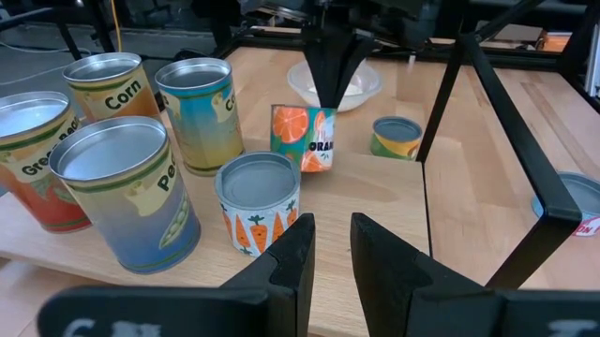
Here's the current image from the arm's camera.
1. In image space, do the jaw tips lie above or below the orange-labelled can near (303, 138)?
Below.
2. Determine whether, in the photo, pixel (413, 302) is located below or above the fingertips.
Below.
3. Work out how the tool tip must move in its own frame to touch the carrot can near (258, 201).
4.2 centimeters to the left, then 3.8 centimeters down, then 9.9 centimeters forward.
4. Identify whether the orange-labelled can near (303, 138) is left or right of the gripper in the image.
Left.
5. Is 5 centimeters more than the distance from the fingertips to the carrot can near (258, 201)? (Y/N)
N.
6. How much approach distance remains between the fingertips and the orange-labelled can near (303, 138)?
About 16.1 centimeters.
